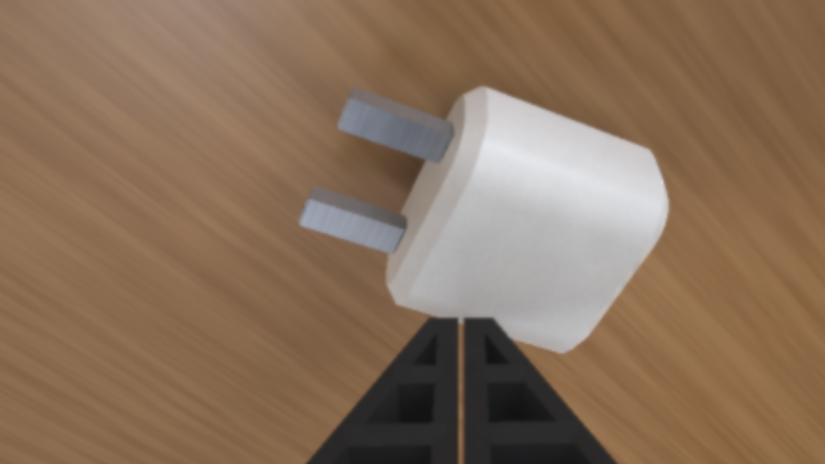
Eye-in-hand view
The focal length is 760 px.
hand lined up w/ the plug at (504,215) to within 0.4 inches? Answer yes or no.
no

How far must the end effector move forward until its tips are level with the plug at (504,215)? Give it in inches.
0.3 inches

